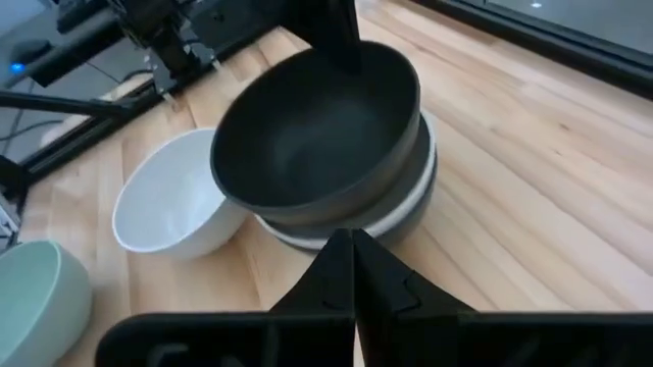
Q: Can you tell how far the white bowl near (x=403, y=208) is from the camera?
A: ~21.0 centimeters
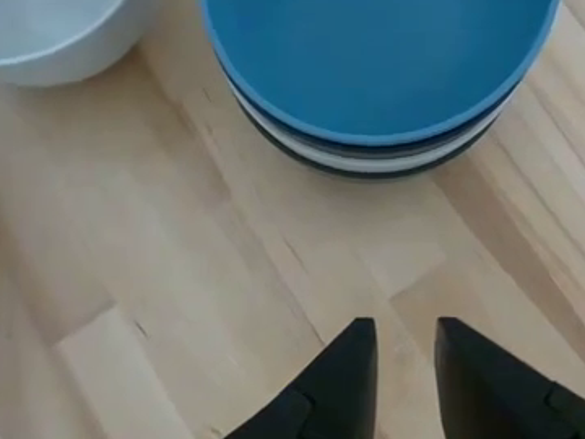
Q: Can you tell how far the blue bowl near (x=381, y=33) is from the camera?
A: ~26.7 centimeters
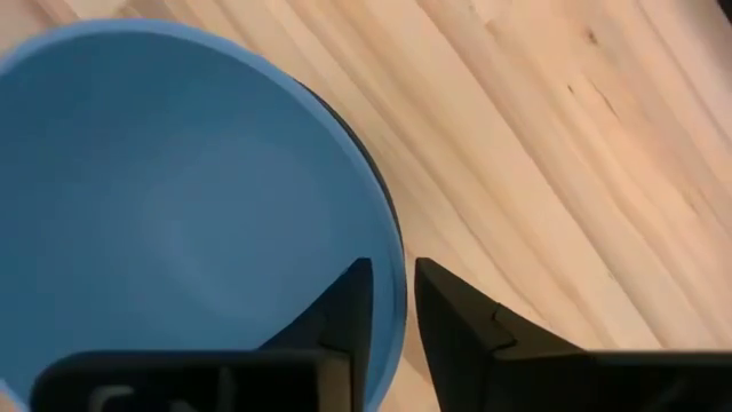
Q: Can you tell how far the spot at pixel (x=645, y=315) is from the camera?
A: ~23.9 centimeters
